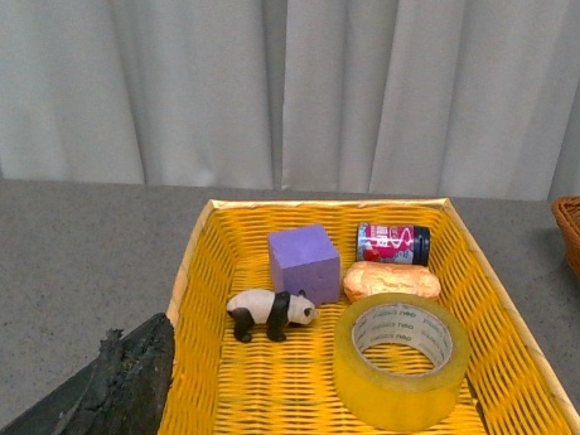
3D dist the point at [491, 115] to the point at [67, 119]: 56.2 cm
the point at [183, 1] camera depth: 61.8 cm
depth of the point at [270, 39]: 63.7 cm
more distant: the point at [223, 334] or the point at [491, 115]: The point at [491, 115]
